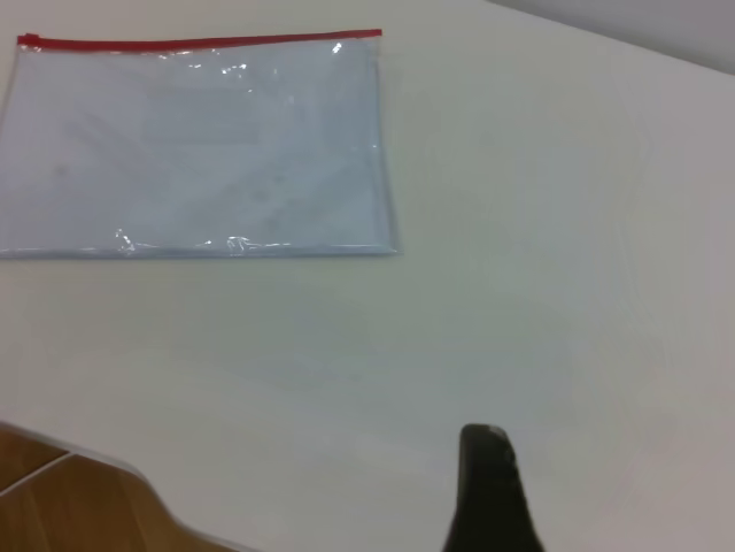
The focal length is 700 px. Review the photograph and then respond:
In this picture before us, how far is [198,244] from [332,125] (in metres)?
0.17

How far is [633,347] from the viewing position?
0.54 meters

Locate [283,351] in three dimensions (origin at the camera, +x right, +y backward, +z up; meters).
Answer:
(-0.057, -0.507, -0.050)

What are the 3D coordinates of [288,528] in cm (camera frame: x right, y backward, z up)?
(-4.6, -44.4, -15.6)

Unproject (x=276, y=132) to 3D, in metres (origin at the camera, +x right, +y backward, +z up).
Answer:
(-0.074, -0.611, 0.130)

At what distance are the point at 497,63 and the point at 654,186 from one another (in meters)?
0.19

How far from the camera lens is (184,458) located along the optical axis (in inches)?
18.12

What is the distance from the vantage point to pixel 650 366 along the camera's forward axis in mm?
532

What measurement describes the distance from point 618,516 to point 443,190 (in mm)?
286

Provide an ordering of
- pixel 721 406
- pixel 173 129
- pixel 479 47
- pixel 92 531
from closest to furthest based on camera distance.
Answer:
pixel 721 406 < pixel 173 129 < pixel 479 47 < pixel 92 531

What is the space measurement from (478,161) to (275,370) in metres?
0.27

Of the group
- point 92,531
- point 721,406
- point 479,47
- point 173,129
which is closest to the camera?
point 721,406

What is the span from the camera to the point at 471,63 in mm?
682

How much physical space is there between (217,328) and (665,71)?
51.3 centimetres

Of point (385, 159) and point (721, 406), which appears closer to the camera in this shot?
point (721, 406)

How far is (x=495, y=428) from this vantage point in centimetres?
49.3

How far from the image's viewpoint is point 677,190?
624 millimetres

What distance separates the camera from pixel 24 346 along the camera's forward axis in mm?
489

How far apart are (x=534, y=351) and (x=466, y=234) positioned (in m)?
0.11

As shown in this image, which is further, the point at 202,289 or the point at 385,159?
the point at 385,159

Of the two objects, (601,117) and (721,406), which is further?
(601,117)

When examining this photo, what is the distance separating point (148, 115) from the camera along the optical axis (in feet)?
1.99

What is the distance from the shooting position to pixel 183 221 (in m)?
0.56
